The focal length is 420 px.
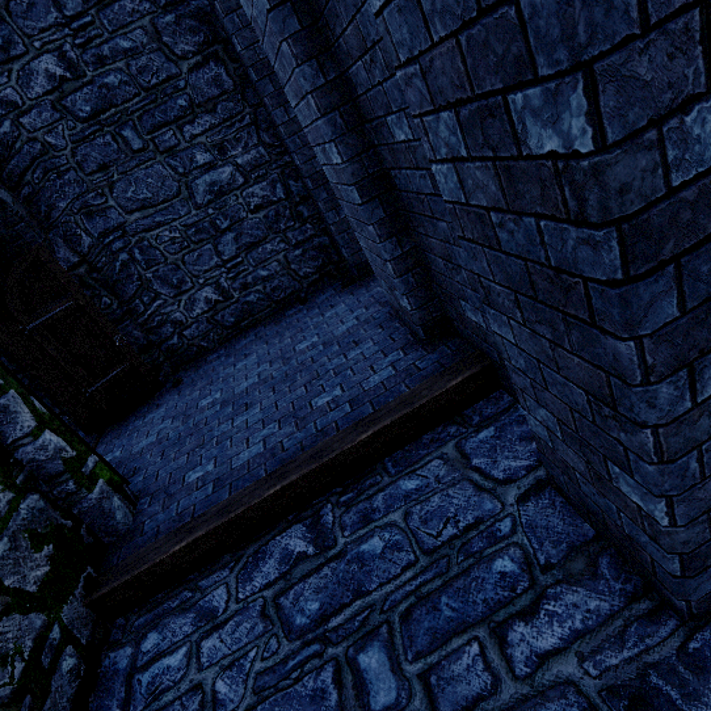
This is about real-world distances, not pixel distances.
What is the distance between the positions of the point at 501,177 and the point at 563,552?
2.20 m

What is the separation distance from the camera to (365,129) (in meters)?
3.29

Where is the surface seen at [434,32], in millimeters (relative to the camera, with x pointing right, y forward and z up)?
(244, 1231, 997)

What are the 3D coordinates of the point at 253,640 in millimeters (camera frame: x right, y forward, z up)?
(-691, 2990, -1931)

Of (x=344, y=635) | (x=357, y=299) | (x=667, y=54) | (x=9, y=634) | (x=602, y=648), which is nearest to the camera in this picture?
(x=667, y=54)

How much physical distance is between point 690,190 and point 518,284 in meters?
0.66

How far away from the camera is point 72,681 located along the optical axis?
3160mm

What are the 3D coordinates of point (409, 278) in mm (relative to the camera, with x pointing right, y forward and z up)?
(516, 3936, 738)

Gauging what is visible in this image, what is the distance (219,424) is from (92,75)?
4867mm

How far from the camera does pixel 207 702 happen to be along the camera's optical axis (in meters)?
2.81

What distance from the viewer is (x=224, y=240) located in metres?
6.60

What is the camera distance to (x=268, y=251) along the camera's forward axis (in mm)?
6827

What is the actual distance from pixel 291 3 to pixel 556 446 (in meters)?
3.42

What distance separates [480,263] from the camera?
74.0 inches

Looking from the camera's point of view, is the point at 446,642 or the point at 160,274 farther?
the point at 160,274

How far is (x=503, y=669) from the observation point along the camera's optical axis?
7.26ft

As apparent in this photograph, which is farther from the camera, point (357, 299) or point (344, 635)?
point (357, 299)

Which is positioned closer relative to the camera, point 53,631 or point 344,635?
point 344,635

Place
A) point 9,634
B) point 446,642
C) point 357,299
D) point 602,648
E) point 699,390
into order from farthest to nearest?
point 357,299 → point 9,634 → point 446,642 → point 602,648 → point 699,390

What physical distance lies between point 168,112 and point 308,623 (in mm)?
6341

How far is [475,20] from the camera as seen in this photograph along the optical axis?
1.04 metres

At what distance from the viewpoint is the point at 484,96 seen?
3.89 feet

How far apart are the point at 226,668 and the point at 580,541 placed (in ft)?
7.95
